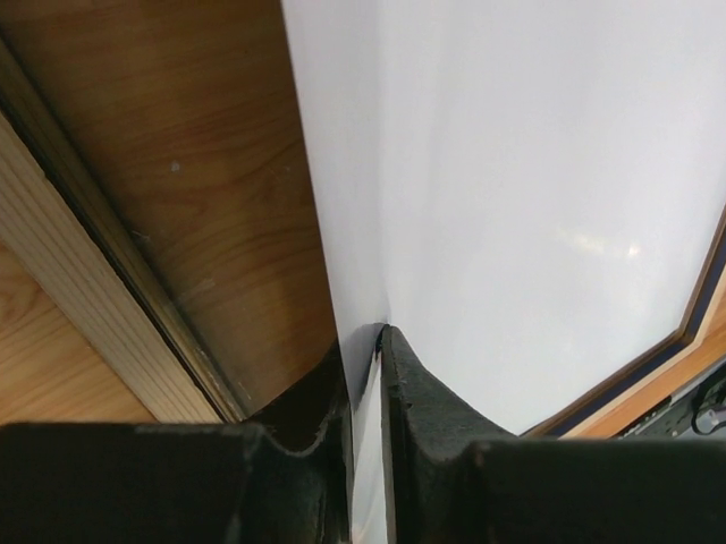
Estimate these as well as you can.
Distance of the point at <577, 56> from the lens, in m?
0.172 metres
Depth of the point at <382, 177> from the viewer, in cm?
15.8 centimetres
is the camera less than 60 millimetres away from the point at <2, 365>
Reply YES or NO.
NO
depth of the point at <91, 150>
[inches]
4.7 inches
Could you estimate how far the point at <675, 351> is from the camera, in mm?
363 millimetres
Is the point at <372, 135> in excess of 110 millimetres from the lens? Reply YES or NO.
YES
